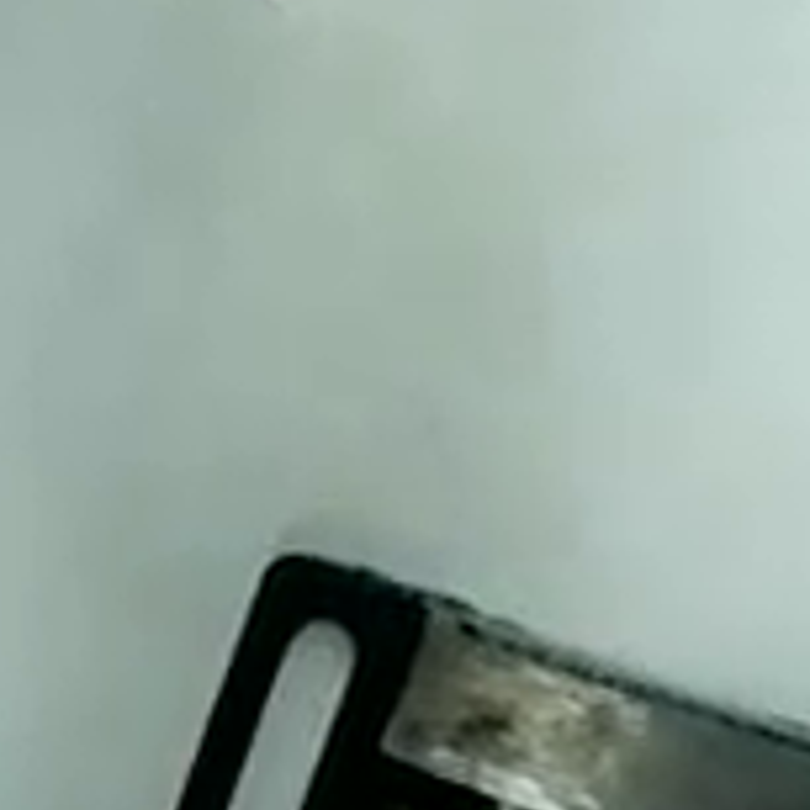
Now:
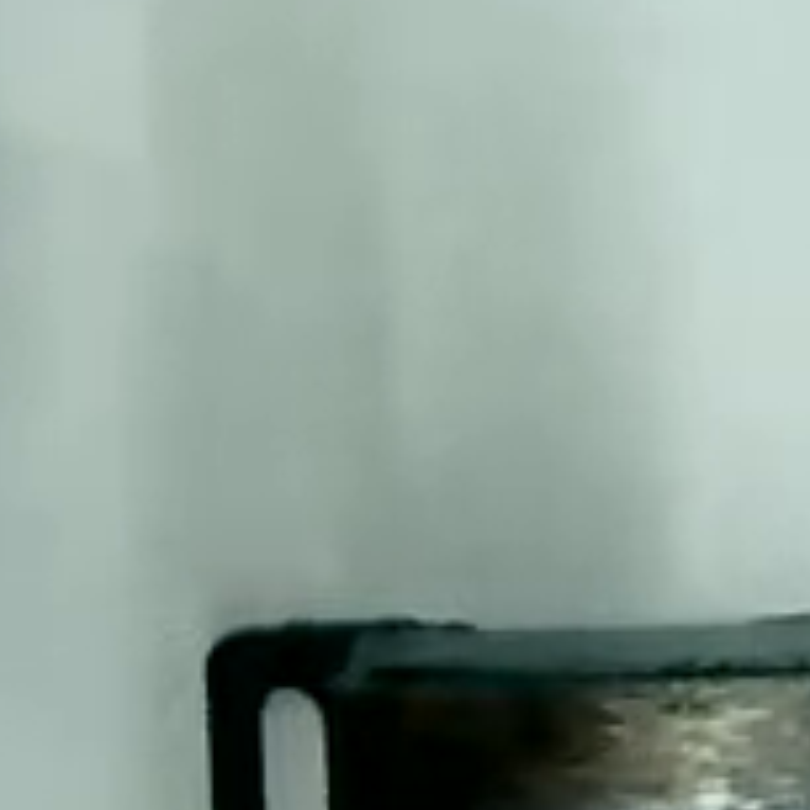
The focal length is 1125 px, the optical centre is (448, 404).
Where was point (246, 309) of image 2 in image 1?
[424, 269]
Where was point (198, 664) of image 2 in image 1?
[253, 572]
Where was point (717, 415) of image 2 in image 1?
[801, 528]
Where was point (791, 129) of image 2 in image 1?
out of view
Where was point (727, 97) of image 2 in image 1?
out of view
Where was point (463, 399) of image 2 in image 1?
[590, 427]
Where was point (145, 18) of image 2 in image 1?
out of view
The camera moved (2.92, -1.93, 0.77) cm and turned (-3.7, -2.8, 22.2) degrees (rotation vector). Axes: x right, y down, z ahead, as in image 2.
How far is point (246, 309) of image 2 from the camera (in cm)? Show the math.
In image 1: (424, 269)
Lens distortion: small
Corrected for the turn = (424, 269) rotated by (3.7, 2.8, -22.2) degrees = (414, 205)
Parallax in x = 414 - 246 = 168 px
Pixels from centre = 414 - 448 = -34 px
Depth = (focal length * move right - pixels from centre * move ahead) / parallax = (1125 * 2.92 - (-34) * 0.77) / 168 = (3285 - (-26.18)) / 168 = 3311.18 / 168 = 19.7 cm
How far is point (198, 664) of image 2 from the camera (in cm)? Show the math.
In image 1: (253, 572)
Lens distortion: too large to triangulate
Estimated depth ≈ 19.0 cm
